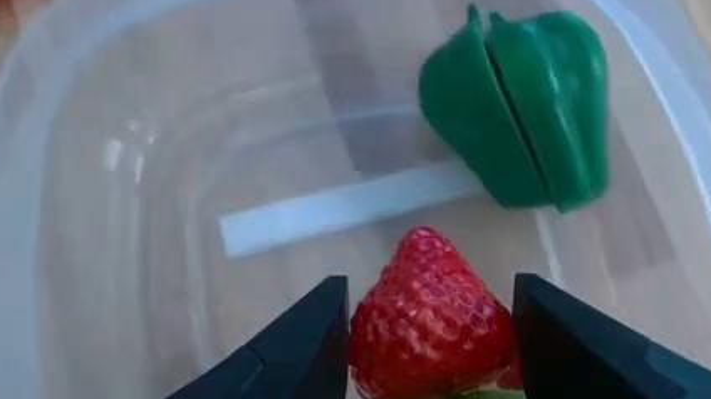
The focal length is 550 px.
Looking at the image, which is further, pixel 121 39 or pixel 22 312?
pixel 121 39

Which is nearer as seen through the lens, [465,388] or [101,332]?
[465,388]

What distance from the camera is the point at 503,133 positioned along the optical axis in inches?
5.13

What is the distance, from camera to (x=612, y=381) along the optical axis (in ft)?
0.21

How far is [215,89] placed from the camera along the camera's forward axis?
0.560ft

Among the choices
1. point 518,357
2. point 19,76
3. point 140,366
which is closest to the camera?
point 518,357

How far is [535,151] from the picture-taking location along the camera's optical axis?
0.422 ft

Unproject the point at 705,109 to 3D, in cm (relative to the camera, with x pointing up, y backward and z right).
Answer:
(3.0, -17.4, 11.6)

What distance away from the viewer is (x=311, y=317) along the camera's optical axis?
0.09 m

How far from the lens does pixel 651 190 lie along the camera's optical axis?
0.543 ft

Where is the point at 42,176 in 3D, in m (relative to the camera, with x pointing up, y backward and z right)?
(0.006, -0.162, -0.091)

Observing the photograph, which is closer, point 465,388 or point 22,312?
point 465,388

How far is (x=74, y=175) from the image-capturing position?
16.3cm

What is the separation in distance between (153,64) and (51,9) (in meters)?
0.04

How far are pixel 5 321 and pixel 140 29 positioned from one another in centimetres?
9.4

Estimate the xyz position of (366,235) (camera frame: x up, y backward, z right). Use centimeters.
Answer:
(-1.1, -15.9, 0.3)

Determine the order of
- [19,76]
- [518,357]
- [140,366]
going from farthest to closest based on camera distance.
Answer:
[19,76], [140,366], [518,357]

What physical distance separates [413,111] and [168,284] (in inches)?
3.49

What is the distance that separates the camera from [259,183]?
6.43 inches

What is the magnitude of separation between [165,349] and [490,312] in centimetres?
9.4

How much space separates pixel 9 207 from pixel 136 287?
4.4 cm

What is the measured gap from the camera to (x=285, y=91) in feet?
0.56

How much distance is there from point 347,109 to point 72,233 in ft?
0.29
